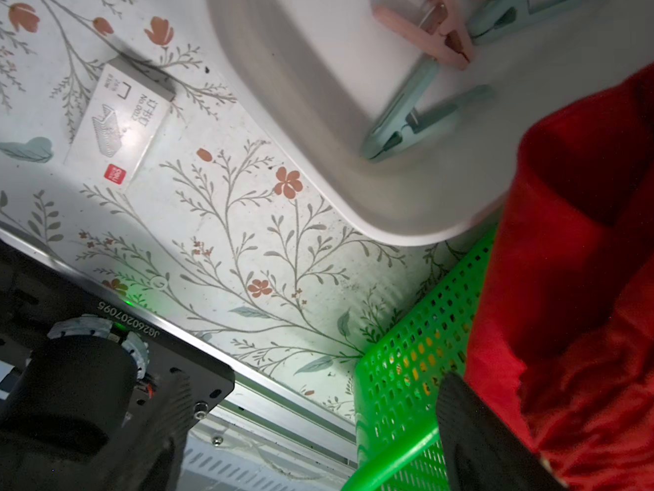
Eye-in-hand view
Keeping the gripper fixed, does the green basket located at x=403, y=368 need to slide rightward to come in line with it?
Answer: No
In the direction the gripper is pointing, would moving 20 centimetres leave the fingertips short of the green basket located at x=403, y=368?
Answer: No
